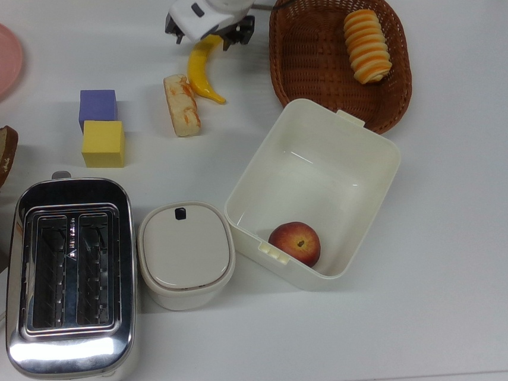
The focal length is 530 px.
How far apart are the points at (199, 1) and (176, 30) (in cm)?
15.8
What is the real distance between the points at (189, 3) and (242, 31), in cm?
15.9
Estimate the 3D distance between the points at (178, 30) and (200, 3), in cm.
16.0
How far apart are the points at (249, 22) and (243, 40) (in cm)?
4.7
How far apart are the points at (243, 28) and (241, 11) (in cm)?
12.9
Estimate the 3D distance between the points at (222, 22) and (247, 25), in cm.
12.4
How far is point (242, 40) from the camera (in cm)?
92.4
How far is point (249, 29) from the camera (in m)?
0.880
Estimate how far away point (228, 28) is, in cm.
83.7
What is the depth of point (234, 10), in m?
0.753
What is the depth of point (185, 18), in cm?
76.2
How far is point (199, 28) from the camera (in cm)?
76.2
